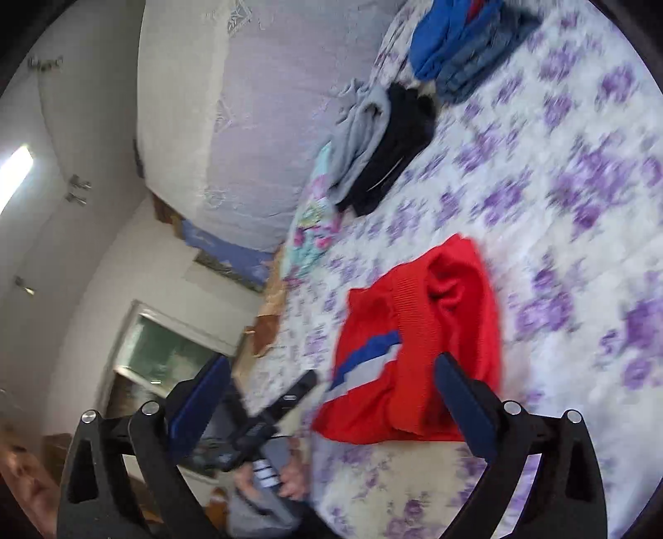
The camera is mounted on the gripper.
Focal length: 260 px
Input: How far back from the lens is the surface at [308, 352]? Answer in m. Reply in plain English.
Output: The surface at [308, 352] sits about 0.486 metres away.
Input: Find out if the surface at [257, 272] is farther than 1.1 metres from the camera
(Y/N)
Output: Y
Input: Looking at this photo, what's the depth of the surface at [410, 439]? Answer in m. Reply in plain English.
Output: It's 0.150 metres away.
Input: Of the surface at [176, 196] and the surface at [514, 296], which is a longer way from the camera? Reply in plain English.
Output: Farther: the surface at [176, 196]
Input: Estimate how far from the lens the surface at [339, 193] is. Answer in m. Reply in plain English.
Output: Looks like 0.508 metres.
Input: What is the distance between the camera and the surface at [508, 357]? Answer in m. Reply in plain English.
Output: The depth is 0.121 metres.
